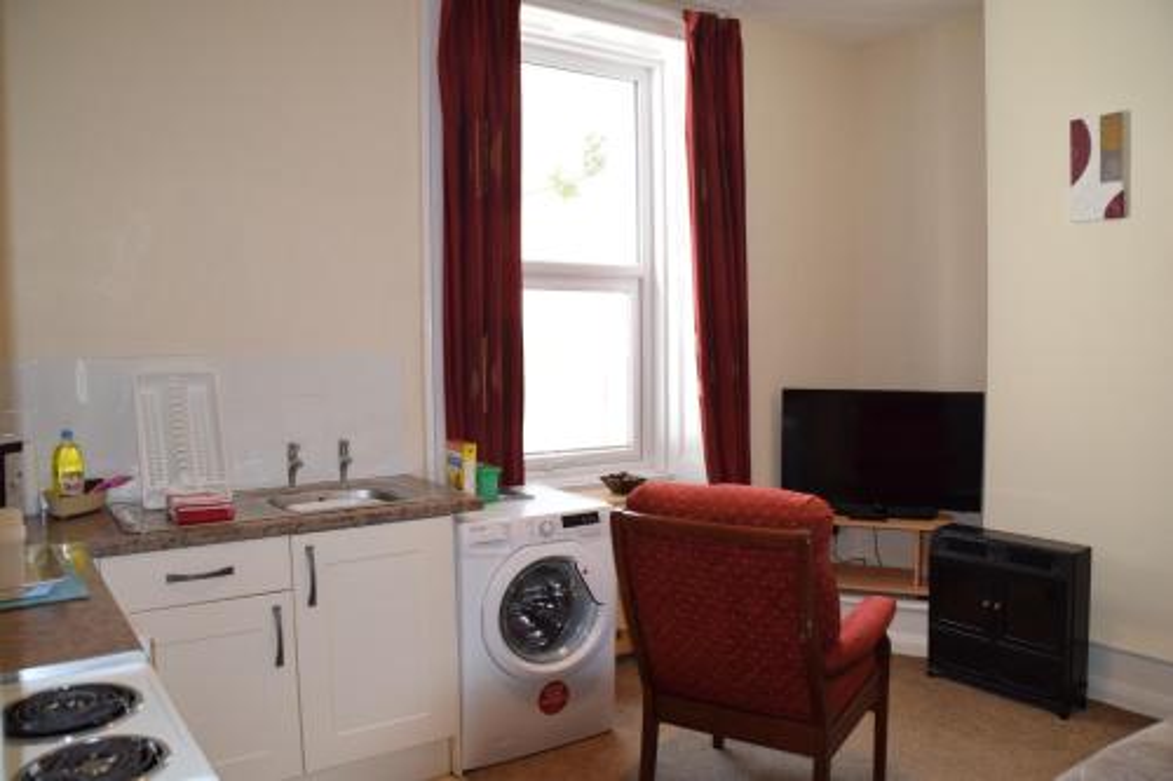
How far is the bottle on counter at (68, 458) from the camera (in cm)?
260.9
